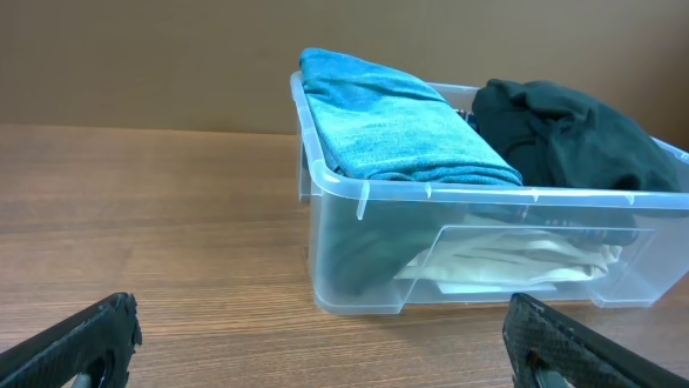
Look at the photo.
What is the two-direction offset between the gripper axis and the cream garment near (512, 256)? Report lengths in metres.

The alignment correction needed for the cream garment near (512, 256) in the gripper's frame is 0.156 metres right and 0.124 metres down.

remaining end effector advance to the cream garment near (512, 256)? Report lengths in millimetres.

182 millimetres in the pointing direction.

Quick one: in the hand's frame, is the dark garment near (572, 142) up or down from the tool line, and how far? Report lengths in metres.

The TCP, moving up or down in the gripper's frame to center on the dark garment near (572, 142), needs to go 0.051 metres down.

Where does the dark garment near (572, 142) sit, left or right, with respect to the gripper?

Easy: right.

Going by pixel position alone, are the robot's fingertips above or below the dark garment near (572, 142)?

The robot's fingertips appear below the dark garment near (572, 142) in the photo.

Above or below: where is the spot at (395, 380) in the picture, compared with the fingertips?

The spot at (395, 380) appears below the fingertips in the picture.

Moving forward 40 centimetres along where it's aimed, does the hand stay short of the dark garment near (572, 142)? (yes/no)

No.

